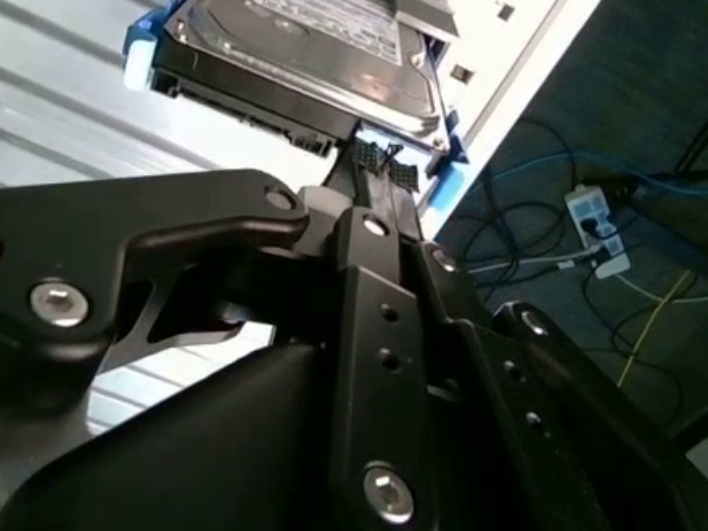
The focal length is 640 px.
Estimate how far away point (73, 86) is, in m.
0.369
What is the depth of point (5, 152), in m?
0.396
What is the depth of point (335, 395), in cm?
7.6
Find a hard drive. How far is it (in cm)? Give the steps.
Location: (269, 42)
Opposite edges: (178, 8), (443, 112)
Size in the image = √((443 - 178)² + (112 - 8)²) = 285 px
Physical size ≈ 9.7 cm
Distance from the camera = focal length · physical size / size in the image = 640 · 9.7 / 285 = 21.8 cm
